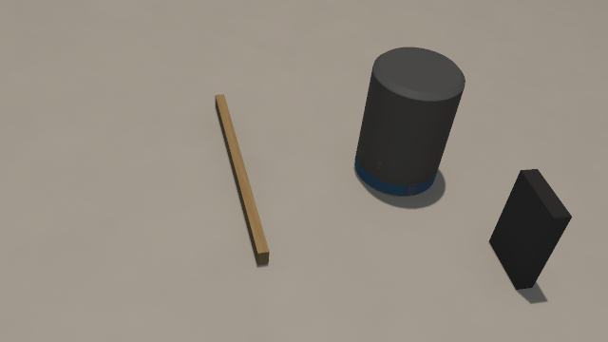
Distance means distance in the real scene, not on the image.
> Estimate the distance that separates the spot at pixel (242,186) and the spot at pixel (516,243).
~0.219 metres
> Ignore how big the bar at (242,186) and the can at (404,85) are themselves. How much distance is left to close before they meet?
~0.099 metres
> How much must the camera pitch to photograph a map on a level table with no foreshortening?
~48°
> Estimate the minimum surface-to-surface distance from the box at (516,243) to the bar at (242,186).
~0.183 metres
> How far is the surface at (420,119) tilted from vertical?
~0°
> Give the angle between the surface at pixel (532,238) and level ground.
~90°
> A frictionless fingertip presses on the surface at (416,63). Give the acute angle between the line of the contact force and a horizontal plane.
~90°
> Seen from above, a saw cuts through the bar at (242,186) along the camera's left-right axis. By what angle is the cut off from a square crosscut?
~20°
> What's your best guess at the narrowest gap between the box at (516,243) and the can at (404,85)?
~0.069 metres
